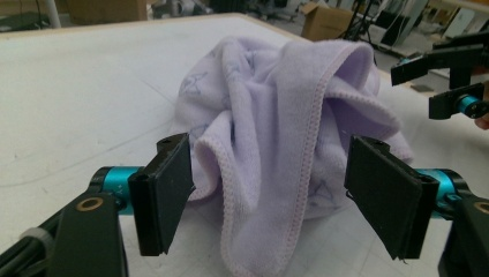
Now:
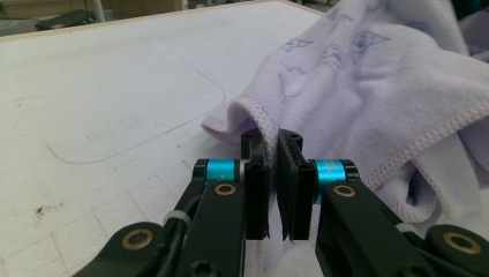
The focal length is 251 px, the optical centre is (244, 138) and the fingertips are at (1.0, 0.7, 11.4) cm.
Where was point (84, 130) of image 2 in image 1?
[13, 149]
